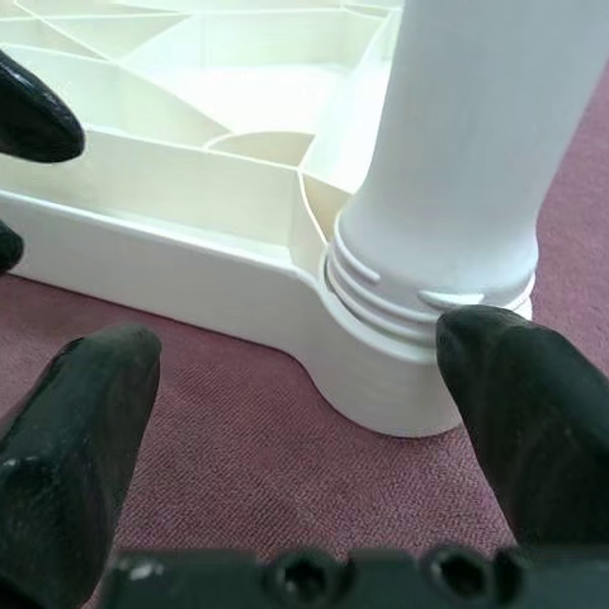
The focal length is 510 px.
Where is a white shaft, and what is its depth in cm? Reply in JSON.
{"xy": [496, 76], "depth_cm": 7.6}
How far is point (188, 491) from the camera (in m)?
0.124
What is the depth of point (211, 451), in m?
0.132
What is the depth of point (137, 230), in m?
0.133
